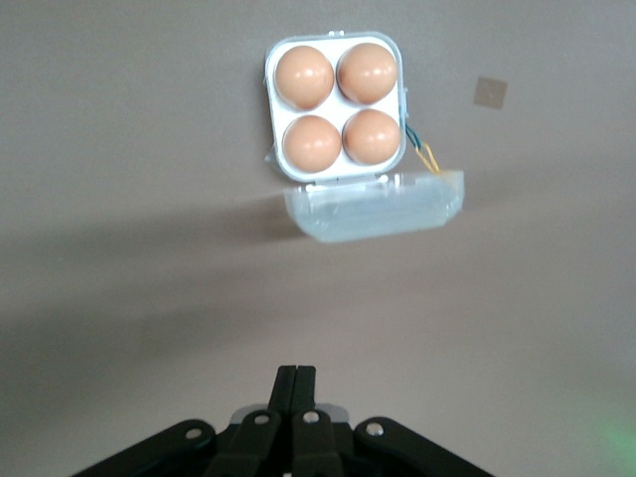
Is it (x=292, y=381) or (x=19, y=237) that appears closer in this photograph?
(x=292, y=381)

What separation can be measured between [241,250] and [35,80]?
0.624ft

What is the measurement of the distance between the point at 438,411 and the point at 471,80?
336 millimetres

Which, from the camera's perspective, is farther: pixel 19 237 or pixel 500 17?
pixel 500 17

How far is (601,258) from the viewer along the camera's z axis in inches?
16.03

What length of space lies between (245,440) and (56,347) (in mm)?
296

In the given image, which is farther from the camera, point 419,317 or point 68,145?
point 419,317

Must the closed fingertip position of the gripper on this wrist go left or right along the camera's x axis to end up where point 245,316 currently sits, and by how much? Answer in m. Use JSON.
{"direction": "left", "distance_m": 0.057}

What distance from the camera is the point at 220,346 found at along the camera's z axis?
0.35 m

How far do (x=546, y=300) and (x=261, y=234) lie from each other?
0.31m

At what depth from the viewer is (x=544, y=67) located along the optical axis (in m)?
0.34

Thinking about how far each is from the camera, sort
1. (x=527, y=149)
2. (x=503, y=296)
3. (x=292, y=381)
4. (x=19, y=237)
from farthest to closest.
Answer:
(x=503, y=296) > (x=527, y=149) > (x=19, y=237) > (x=292, y=381)

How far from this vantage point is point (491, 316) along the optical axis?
0.40 meters

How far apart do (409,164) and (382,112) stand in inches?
2.89

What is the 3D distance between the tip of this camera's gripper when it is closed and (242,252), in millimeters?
183

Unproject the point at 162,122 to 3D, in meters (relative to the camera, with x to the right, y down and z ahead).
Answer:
(-0.121, -0.092, 0.292)

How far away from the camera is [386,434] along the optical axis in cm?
10.6

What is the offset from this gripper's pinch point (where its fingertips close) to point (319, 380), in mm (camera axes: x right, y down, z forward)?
(9, 73, 213)

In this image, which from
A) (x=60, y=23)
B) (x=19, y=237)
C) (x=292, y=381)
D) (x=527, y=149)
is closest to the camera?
(x=292, y=381)

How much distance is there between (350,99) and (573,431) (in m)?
0.48

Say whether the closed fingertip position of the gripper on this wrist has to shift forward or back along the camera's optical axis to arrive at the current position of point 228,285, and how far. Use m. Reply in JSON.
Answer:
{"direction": "forward", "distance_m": 0.171}

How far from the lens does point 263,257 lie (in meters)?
0.34

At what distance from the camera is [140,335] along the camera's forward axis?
331 millimetres

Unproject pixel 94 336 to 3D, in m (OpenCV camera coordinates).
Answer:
(-0.192, 0.079, 0.324)

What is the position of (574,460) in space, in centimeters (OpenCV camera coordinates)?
(31.9, 27.4, 48.0)

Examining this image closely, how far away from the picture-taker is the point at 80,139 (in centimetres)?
28.4

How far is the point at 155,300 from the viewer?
12.84 inches
